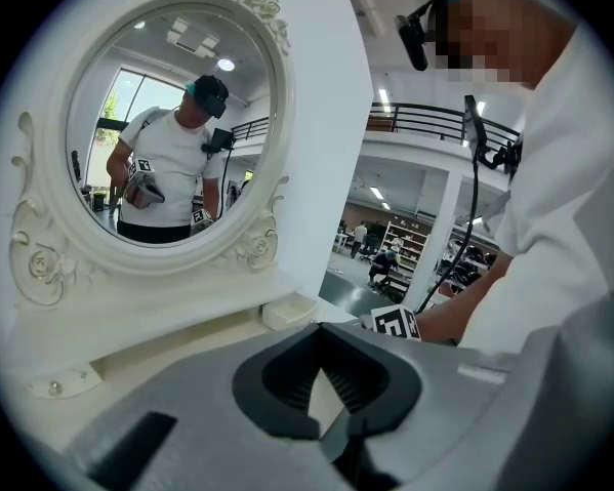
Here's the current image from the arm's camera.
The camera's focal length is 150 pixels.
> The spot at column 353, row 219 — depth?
501.3 cm.
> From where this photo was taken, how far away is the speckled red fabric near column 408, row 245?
No speckled red fabric in view, so I can't say.
